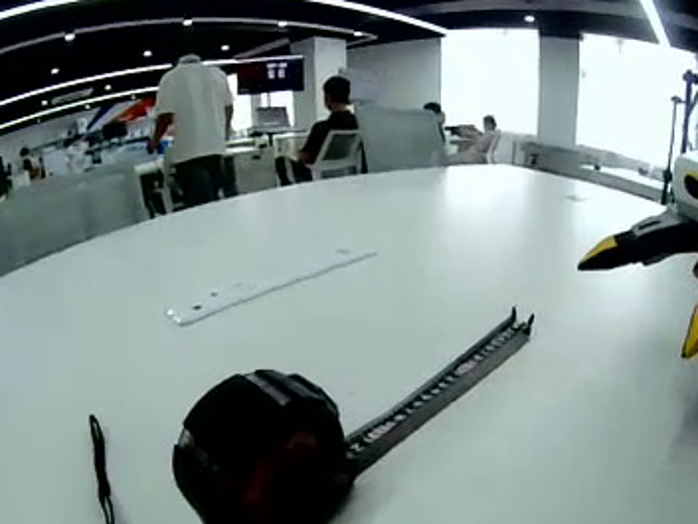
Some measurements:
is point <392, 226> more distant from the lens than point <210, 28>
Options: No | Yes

No

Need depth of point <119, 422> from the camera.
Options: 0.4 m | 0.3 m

0.3 m

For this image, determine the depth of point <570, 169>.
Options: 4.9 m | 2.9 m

4.9 m

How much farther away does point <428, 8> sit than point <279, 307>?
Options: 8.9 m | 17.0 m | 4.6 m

4.6 m

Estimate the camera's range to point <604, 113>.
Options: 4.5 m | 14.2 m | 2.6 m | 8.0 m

4.5 m

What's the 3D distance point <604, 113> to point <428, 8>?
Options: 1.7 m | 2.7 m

2.7 m

